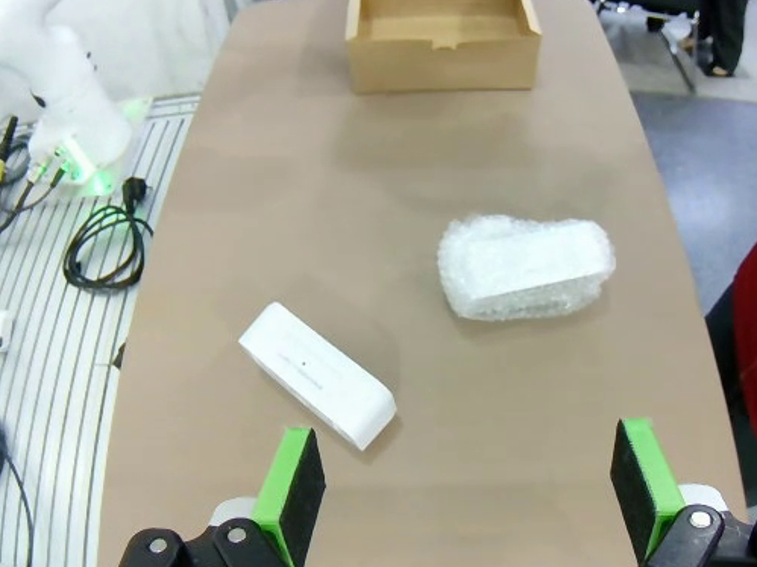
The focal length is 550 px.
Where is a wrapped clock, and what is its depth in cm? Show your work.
Position in the image: (522, 269)
Opposite edges: (439, 268), (615, 268)
Size in pixels = 615 - 439 = 176 px
Actual size ≈ 15.5 cm
Distance from the camera = focal length × actual size / size in pixels = 550 × 15.5 / 176 = 48.4 cm
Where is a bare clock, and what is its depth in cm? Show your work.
Position in the image: (317, 375)
Opposite edges: (255, 320), (384, 428)
Size in pixels = √((384 - 255)² + (428 - 320)²) = 168 px
Actual size ≈ 14.0 cm
Distance from the camera = focal length × actual size / size in pixels = 550 × 14.0 / 168 = 45.8 cm
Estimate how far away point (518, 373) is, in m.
0.500
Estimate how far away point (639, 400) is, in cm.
48.7
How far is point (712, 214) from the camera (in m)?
1.773
